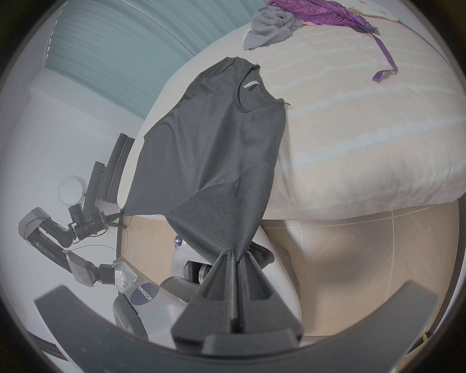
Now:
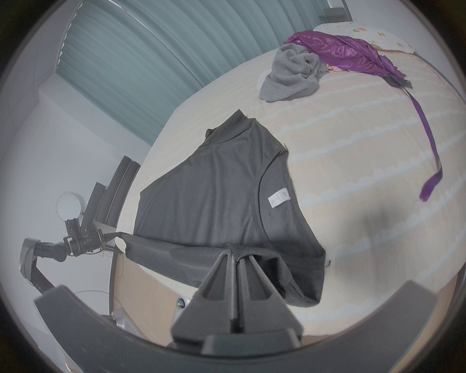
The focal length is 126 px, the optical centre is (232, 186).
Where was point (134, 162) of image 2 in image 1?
[130, 138]
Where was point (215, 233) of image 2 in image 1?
[204, 130]
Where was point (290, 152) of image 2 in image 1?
[261, 67]
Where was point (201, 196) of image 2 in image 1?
[194, 116]
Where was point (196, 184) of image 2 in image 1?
[191, 111]
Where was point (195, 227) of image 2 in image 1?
[188, 135]
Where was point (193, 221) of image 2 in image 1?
[187, 133]
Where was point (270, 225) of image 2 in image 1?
[245, 105]
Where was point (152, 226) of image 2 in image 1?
[151, 160]
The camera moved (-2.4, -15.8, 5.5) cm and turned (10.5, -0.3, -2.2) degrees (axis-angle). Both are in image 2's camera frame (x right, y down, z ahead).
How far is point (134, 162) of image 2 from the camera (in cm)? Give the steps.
Match in image 1: (130, 138)
Lens distortion: too large to triangulate
Estimated depth ≈ 189.1 cm
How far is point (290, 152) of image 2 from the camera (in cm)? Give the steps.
Match in image 1: (261, 67)
Lens distortion: too large to triangulate
Estimated depth ≈ 21.1 cm
